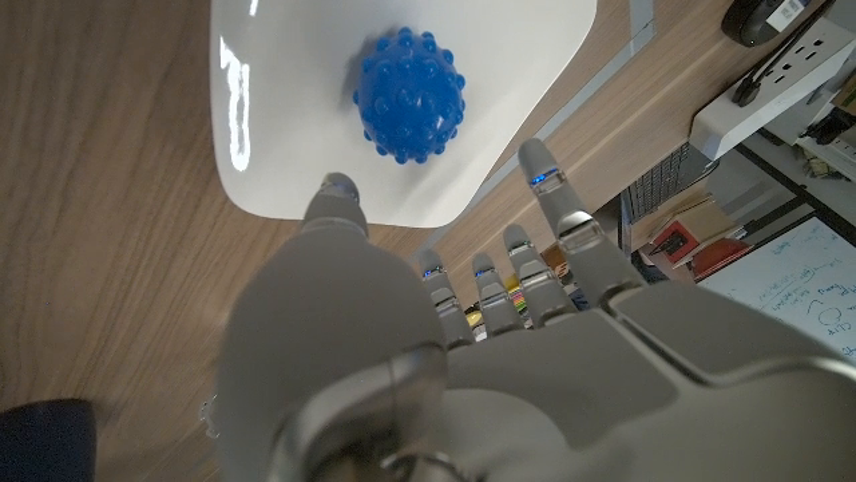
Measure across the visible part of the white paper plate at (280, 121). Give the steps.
Physical size ≈ 21.8 cm
Opposite edges: (211, 113), (530, 113)
Apparent size = 530 - 211 = 319 px
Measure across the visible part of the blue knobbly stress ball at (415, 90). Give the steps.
Physical size ≈ 5.2 cm
Opposite edges: (361, 118), (456, 71)
Apparent size = sqrt((456 - 361)^2 + (118 - 71)^2) = 106 px
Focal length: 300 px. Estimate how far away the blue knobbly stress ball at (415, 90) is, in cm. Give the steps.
Distance = focal length * physical size / apparent size = 300 * 5.2 / 106 = 14.7 cm
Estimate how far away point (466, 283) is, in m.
0.507
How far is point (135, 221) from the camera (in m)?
0.195
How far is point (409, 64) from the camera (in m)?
0.139
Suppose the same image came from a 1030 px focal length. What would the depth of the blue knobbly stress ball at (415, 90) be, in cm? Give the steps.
Distance = focal length * physical size / apparent size = 1030 * 5.2 / 106 = 50.5 cm
